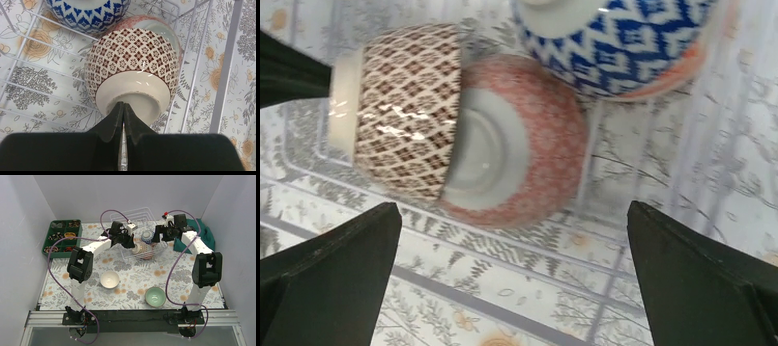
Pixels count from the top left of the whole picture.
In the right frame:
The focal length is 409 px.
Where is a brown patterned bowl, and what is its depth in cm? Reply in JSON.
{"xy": [407, 108], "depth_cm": 20.4}
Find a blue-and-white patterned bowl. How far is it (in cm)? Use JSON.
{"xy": [651, 0], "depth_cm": 17.4}
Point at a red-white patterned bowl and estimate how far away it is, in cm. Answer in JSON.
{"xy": [547, 133], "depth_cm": 22.6}
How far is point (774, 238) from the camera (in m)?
0.24
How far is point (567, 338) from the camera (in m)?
0.29
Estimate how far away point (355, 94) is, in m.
0.21
